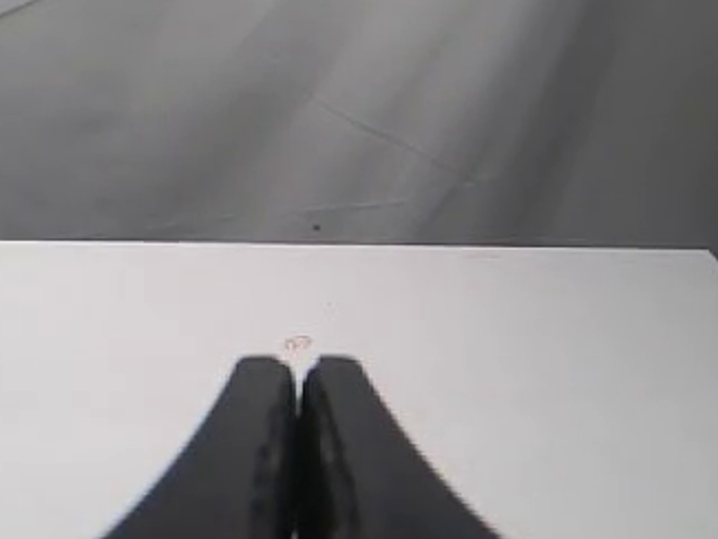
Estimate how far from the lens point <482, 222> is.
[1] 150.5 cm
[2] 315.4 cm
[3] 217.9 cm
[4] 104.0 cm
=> [4]
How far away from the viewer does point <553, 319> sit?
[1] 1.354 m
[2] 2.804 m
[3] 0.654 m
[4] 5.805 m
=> [3]
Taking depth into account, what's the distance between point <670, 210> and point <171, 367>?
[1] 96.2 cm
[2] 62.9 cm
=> [2]
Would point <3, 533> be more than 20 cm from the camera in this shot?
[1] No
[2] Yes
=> [2]
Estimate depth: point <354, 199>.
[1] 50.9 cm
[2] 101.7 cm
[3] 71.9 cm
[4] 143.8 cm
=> [2]
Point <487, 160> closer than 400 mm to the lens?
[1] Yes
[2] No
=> [2]
